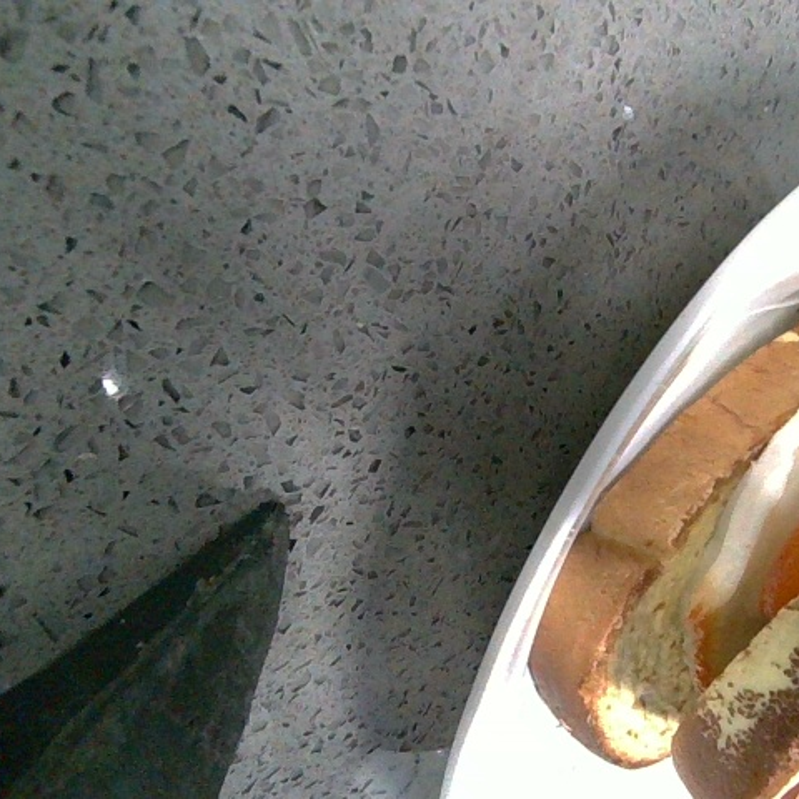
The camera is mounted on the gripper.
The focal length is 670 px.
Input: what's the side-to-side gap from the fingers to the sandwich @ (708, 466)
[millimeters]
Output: right by 34
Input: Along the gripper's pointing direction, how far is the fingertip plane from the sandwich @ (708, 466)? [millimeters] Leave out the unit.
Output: 33
